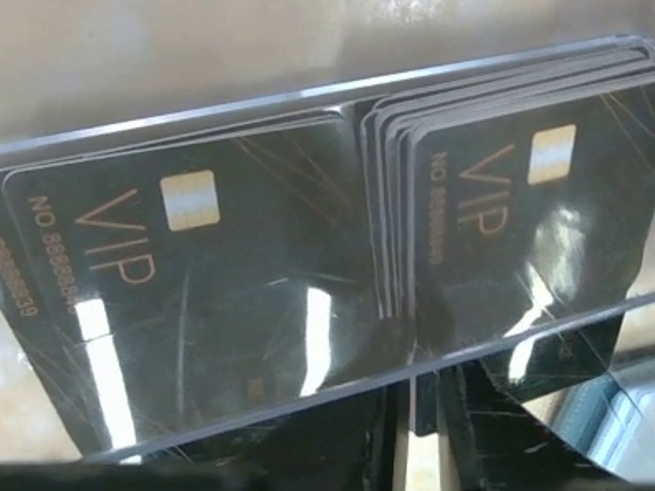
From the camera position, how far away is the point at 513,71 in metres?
0.126

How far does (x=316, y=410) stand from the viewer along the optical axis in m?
0.097

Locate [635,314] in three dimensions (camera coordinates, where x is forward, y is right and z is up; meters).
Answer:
(0.195, 0.088, -0.020)

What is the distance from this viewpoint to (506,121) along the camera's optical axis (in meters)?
0.121

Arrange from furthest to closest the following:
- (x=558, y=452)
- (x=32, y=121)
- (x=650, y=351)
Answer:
(x=650, y=351) → (x=32, y=121) → (x=558, y=452)

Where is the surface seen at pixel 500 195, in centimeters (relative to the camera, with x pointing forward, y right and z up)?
(12.4, 3.1, 0.9)

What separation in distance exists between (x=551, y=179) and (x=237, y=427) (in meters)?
0.073

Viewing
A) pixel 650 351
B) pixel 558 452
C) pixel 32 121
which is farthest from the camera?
pixel 650 351

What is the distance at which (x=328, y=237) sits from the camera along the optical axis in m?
0.125

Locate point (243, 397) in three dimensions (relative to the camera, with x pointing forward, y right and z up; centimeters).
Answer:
(13.1, -1.4, -2.7)

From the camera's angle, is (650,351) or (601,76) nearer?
(601,76)

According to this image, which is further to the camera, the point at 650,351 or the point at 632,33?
the point at 650,351

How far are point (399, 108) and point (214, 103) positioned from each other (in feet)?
0.101

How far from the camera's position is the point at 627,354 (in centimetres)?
20.5

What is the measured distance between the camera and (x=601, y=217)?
0.422ft

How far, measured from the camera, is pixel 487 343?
4.84 inches

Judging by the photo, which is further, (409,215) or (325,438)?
(409,215)

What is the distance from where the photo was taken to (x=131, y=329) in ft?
0.419

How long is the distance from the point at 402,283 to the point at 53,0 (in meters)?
0.069

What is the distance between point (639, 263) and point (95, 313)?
0.329ft

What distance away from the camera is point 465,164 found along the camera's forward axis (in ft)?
0.399

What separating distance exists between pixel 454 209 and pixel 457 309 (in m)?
0.018

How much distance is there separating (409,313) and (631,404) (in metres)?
0.115
